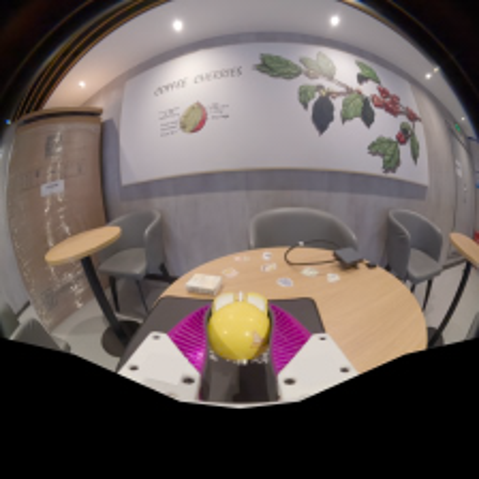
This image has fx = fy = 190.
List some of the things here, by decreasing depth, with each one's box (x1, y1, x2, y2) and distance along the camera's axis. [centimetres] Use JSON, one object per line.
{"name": "gray chair", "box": [98, 210, 175, 314], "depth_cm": 148.1}
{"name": "gray chair", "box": [248, 207, 357, 250], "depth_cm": 114.5}
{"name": "small round wooden table", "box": [45, 227, 139, 357], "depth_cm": 66.7}
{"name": "small sticker", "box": [222, 267, 237, 278], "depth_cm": 44.1}
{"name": "small sticker", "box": [302, 267, 319, 278], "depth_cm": 41.2}
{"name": "small white box", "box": [186, 274, 222, 295], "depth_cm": 36.6}
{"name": "small round wooden table", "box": [160, 248, 428, 372], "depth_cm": 24.8}

